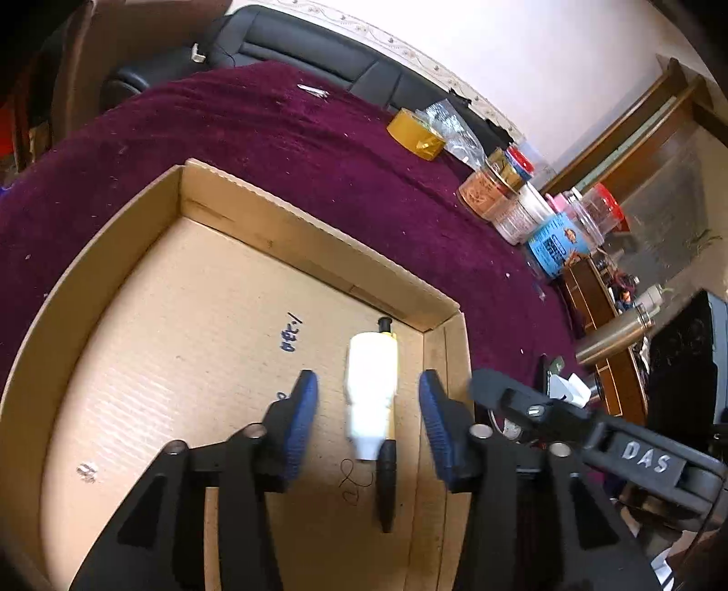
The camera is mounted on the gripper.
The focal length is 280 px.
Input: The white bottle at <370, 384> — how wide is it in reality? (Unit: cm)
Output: 2.6cm.
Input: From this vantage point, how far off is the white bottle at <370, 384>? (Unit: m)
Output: 0.138m.
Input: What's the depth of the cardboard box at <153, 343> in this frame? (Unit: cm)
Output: 9.9cm.
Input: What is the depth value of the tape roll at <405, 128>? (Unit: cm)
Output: 41.4cm.
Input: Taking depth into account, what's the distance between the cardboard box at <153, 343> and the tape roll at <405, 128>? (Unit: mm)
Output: 484mm.
